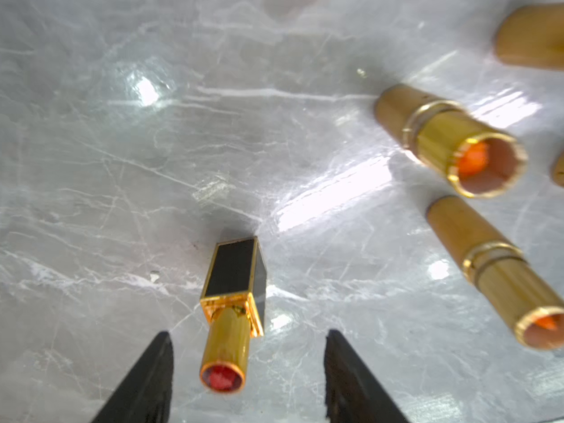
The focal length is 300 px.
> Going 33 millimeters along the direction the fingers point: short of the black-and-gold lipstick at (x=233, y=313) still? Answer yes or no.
no
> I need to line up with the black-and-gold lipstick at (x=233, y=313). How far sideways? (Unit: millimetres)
7 millimeters to the left
